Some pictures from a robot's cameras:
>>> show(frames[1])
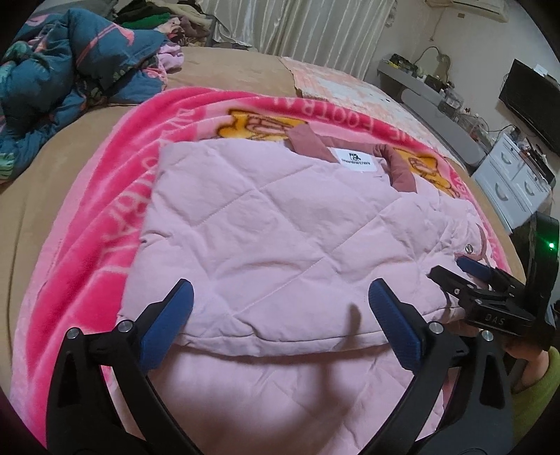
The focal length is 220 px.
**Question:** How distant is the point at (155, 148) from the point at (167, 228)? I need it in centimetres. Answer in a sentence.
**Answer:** My estimate is 19 centimeters.

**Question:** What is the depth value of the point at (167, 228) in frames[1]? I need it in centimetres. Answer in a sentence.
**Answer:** It's roughly 14 centimeters from the lens.

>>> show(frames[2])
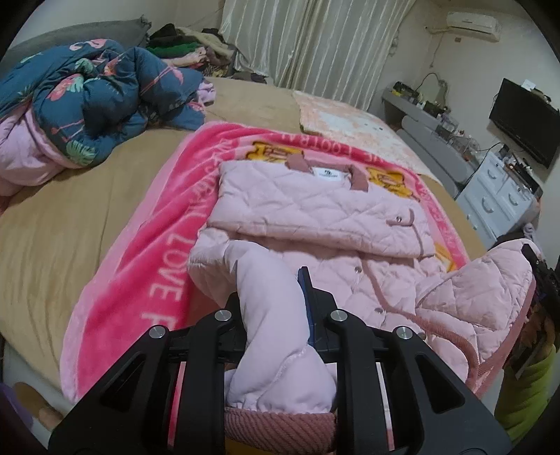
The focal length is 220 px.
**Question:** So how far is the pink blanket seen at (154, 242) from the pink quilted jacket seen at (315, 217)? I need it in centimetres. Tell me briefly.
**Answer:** Around 27 centimeters, point to point.

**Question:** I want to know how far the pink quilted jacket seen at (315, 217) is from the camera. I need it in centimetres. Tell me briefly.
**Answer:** 36 centimeters.

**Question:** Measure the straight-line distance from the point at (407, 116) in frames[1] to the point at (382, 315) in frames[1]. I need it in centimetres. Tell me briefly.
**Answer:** About 114 centimeters, straight-line.

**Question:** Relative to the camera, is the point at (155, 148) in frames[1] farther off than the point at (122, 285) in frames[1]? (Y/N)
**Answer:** Y.

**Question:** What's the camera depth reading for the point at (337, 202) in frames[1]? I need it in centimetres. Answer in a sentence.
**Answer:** Its depth is about 17 centimeters.

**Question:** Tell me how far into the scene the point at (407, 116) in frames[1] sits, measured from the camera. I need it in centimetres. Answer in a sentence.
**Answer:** I'd estimate 86 centimeters.

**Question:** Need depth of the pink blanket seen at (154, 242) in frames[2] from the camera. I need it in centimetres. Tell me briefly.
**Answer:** Around 32 centimeters.

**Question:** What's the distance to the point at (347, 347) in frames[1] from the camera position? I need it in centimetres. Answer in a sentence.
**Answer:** It's about 11 centimeters away.

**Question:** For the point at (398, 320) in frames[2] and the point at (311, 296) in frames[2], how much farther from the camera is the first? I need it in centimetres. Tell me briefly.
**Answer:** Approximately 20 centimeters.

